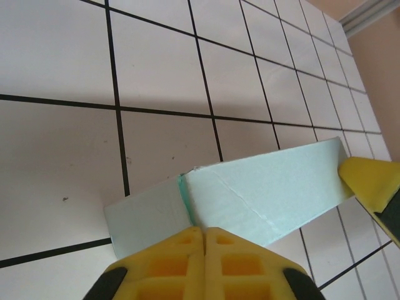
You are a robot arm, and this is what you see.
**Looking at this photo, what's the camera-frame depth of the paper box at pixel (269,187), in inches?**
The depth is 5.0 inches.

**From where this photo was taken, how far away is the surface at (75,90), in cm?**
18.5 centimeters from the camera.

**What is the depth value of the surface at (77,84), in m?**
Depth: 0.187 meters.

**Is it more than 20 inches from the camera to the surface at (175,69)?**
no

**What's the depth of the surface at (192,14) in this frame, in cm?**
Around 29.0 centimeters.

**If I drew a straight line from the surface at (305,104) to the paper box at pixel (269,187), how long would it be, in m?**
Around 0.304 meters, point to point.

